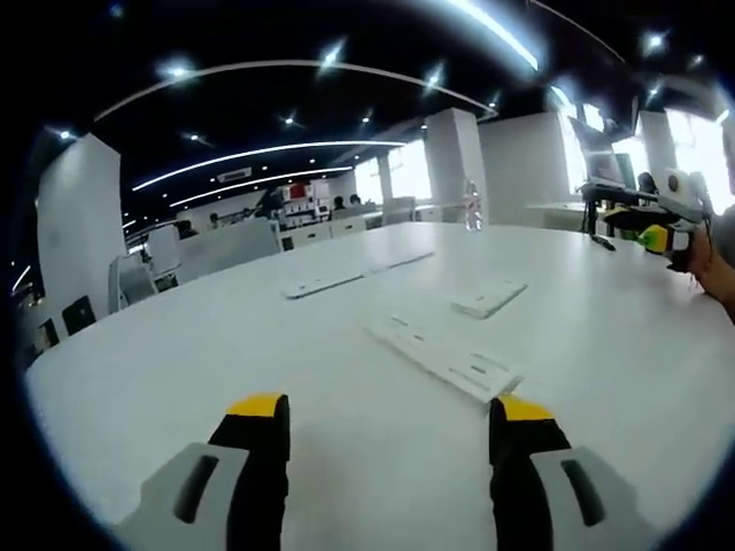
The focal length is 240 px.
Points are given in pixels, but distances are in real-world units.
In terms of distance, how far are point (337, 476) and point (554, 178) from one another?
5074 millimetres

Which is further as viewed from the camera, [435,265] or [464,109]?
[464,109]

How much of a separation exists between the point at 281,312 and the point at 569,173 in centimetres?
495.0

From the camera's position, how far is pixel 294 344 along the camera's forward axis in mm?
217

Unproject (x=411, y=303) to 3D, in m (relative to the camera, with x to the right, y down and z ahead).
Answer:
(0.032, 0.023, 0.275)

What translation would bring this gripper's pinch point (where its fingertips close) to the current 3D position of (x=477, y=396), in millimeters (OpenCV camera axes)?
(59, 18, 3)

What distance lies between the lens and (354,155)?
578.5 cm

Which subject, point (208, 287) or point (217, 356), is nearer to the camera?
point (217, 356)

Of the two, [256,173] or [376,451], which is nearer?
[376,451]

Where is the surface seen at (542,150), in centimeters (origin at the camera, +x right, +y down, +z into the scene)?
(302.6, -252.9, 338.3)

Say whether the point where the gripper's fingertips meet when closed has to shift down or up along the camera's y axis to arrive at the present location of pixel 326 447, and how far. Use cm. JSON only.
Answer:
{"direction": "down", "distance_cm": 3.7}

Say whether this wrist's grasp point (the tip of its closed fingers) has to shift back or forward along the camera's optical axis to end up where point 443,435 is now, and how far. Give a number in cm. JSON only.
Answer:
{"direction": "back", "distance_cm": 1.9}

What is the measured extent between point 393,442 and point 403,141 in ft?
20.41

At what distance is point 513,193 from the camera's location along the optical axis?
4218mm

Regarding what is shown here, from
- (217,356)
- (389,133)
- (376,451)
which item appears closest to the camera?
(376,451)

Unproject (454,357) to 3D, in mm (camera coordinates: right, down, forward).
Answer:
(52, 55, 168)

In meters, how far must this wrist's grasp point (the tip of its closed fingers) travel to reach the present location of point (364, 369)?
0.05

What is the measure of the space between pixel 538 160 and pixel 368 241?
183.99 inches

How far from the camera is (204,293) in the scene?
0.48 metres

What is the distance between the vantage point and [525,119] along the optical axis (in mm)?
3383

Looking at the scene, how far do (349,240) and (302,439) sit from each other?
805mm

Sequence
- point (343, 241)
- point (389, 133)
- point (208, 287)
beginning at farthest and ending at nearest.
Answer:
point (389, 133) > point (343, 241) > point (208, 287)

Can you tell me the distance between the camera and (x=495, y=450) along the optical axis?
61mm

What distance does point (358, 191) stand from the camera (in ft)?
19.45

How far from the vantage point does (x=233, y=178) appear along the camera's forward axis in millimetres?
4822

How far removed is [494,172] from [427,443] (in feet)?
17.98

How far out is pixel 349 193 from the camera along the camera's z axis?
5877mm
